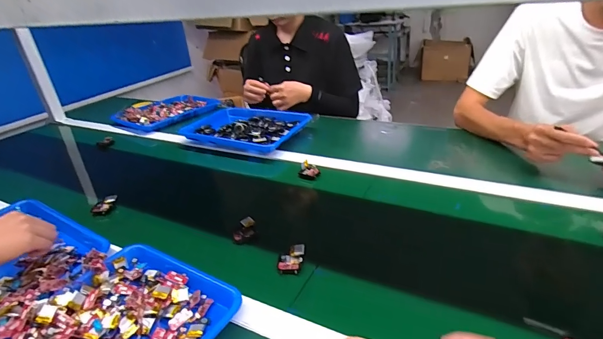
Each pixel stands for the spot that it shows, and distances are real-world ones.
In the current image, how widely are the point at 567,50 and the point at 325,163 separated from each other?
24.32 inches

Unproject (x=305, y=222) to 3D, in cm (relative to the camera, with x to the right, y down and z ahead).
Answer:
(1.5, 20.4, 134.7)

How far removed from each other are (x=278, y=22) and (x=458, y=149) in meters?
0.652

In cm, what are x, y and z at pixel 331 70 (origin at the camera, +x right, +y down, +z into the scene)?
(9.3, -30.8, 107.9)

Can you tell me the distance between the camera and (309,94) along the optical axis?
1072 millimetres

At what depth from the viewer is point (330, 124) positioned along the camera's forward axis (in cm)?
103.0

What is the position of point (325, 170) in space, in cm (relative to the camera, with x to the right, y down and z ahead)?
(5.3, 0.3, 77.2)

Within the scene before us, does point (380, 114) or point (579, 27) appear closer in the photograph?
point (579, 27)

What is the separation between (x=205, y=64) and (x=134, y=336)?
2172 mm

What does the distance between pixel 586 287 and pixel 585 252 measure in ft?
0.263

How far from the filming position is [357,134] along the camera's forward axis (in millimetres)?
994

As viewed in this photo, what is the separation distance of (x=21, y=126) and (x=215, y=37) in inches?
47.54

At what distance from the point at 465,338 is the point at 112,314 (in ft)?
1.386

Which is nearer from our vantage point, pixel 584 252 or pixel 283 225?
pixel 584 252

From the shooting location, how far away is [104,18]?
1617mm

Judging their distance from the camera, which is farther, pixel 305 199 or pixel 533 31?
pixel 305 199

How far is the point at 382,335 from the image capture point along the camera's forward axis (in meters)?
0.570

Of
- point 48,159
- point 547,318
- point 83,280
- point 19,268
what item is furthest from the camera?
point 48,159

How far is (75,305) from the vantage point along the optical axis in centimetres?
46.9

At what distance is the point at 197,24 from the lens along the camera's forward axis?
2.012 metres

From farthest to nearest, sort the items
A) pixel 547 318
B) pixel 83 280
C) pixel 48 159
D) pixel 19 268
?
1. pixel 48 159
2. pixel 547 318
3. pixel 19 268
4. pixel 83 280

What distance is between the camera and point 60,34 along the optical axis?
1355 millimetres

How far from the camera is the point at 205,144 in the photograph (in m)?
0.948
